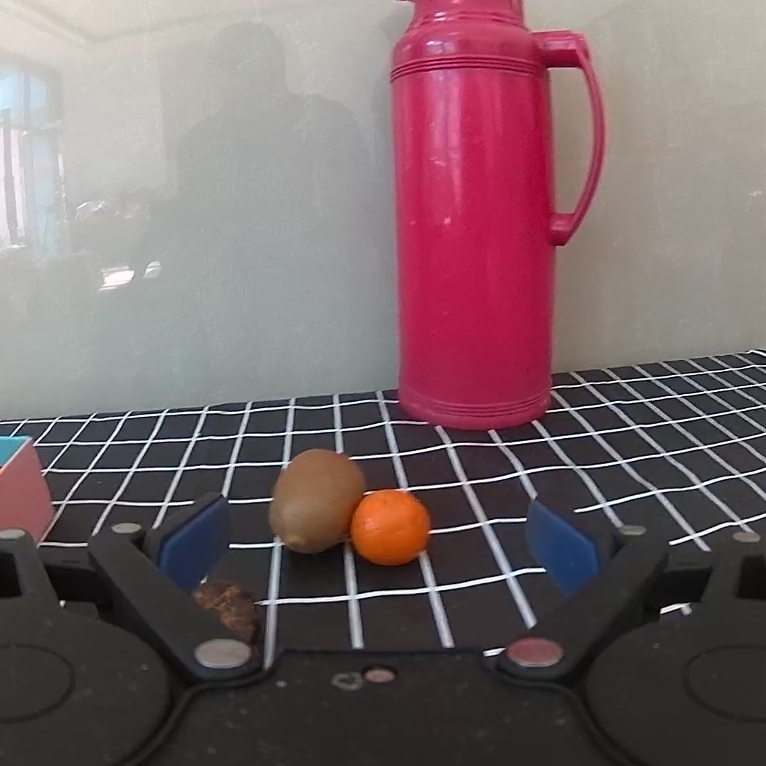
(1) I'm about to grab the brown fruit seen at (320, 488). How wide is it, in meters?
Solution: Around 0.043 metres
(2) How wide does the orange seen at (391, 520) measure, in meters?
Solution: Around 0.039 metres
(3) Seen from the camera, which is farther off, the dark wrinkled fruit seen at (225, 597) or the orange seen at (391, 520)?
Solution: The orange
(4) Straight-line distance, the brown fruit seen at (320, 488) to the orange seen at (391, 520), in meters?
Solution: Around 0.040 metres
